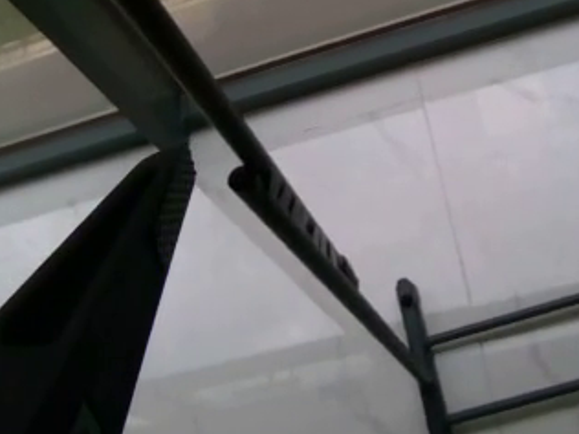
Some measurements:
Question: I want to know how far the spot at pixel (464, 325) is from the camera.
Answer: 117.9 centimeters

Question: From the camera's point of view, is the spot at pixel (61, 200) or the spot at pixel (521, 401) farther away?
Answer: the spot at pixel (61, 200)

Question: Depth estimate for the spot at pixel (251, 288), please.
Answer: 136.9 centimeters

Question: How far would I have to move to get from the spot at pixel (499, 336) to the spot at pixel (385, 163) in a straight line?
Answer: 47.2 centimeters

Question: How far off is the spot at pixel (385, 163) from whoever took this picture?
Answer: 139.3 centimeters

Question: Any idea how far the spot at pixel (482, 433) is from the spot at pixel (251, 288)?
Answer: 57.0 centimeters

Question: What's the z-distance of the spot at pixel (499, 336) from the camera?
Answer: 114.7 centimeters

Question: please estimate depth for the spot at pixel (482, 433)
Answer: 108.4 centimeters

